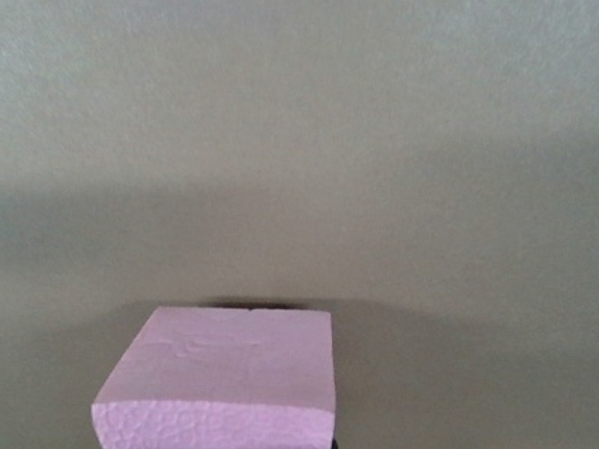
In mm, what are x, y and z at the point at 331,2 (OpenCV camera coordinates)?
(10, -71, 184)

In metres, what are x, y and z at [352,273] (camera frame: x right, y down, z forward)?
(0.019, 0.018, 0.201)

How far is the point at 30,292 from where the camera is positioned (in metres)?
0.206

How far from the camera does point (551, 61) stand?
0.609ft

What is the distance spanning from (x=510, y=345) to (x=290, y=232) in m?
0.091

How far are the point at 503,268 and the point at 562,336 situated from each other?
0.113 ft

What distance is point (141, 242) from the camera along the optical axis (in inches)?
7.90

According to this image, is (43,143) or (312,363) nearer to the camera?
(312,363)

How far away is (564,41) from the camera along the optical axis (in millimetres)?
184

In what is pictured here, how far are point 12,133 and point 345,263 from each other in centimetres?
13.0

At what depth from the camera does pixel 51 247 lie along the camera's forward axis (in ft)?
0.663

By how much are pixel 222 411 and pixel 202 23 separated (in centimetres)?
12.7

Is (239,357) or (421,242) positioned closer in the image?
(239,357)

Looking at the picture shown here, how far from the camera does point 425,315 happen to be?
0.666 feet

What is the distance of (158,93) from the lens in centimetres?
19.0

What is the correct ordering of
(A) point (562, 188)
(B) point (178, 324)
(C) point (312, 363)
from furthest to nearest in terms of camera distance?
(A) point (562, 188) > (B) point (178, 324) > (C) point (312, 363)

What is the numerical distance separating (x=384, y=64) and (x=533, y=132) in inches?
2.13

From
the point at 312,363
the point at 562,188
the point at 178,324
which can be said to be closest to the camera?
the point at 312,363

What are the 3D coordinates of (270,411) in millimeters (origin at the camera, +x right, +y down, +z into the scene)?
(-7, 44, 126)

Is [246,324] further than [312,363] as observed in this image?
Yes

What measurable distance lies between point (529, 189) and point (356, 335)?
78 millimetres

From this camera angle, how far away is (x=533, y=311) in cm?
20.2

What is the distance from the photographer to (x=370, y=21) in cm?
18.5
